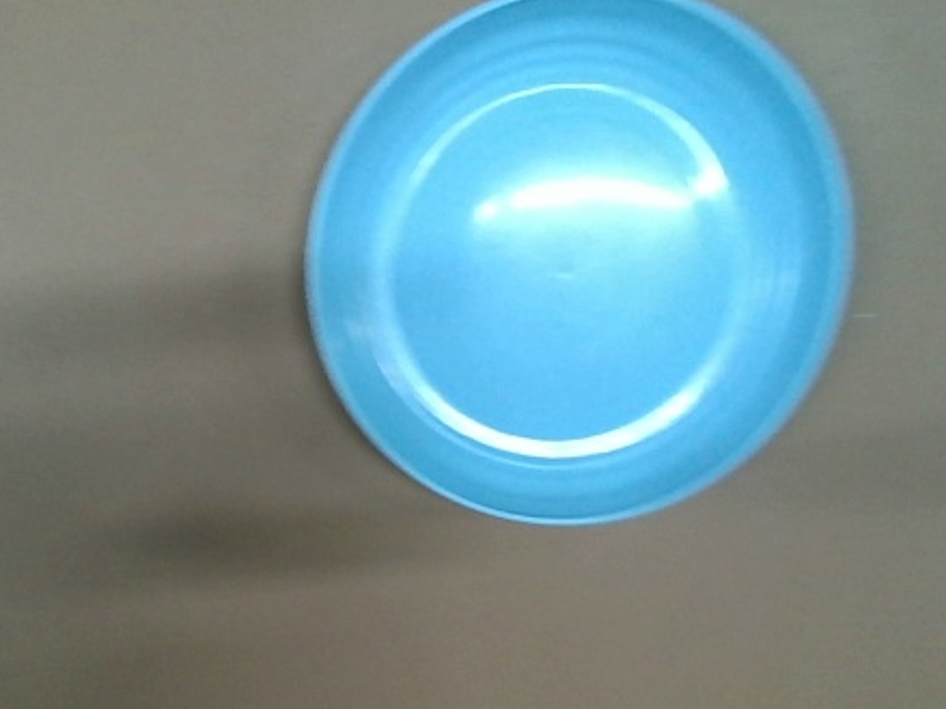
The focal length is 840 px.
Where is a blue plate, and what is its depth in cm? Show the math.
Position in the image: (582, 229)
Edge pixels: (307, 252), (850, 252)
Span in pixels = 850 - 307 = 543 px
Actual span ≈ 19.8 cm
Depth = focal length · actual span / span in pixels = 840 · 19.8 / 543 = 30.6 cm
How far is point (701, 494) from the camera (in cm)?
35.5
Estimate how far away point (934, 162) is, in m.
0.315
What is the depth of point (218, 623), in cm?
38.7
